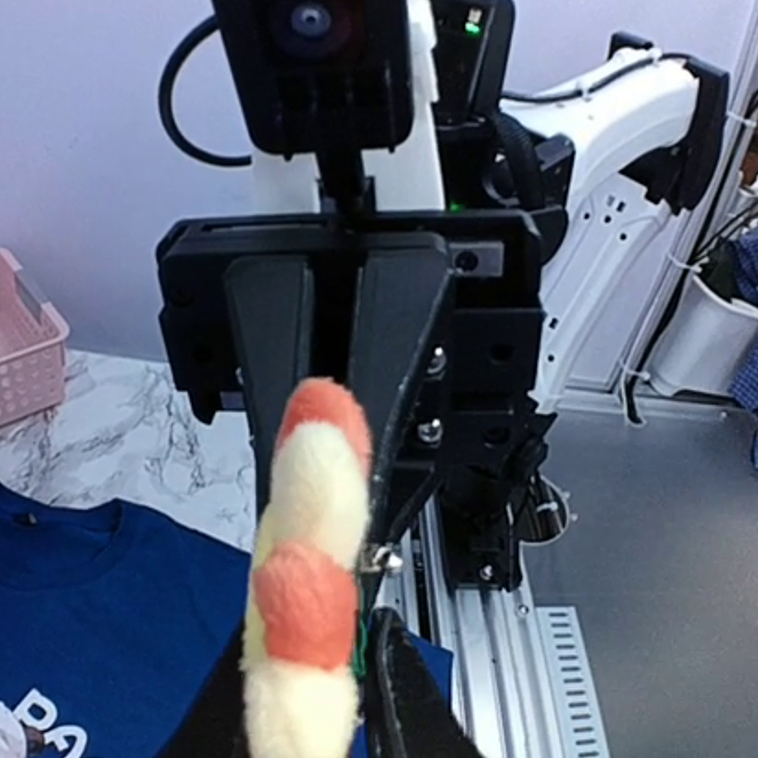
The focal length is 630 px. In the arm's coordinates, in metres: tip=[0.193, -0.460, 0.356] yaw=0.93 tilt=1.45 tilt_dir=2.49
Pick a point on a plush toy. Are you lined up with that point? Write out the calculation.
Plush toy: at (300, 611)
Going straight down, the gripper lands at: (319, 636)
Offset right in the picture: about -0.008 m
Offset up in the picture: about -0.020 m, ignoring height (the point only appears above the landing spot because of the viewpoint)
Picture right, in the arm's axes = (cos(yaw), sin(yaw)) = (cos(0.93), sin(0.93)) = (0.598, 0.802)
Picture up, in the arm's axes = (-sin(yaw), cos(yaw)) = (-0.802, 0.598)
Move = offset right * picture right + offset up * picture up = -0.008 * (0.598, 0.802) + (-0.020) * (-0.802, 0.598) = (0.011, -0.018) m
Goal = tip + move = (0.193, -0.460) + (0.011, -0.018) = (0.204, -0.478) m
Distance to move = sqrt(0.011^2 + (-0.018)^2) = 0.021 m
Lined up (within 0.02 m)? 0.021 >= 0.02, so no
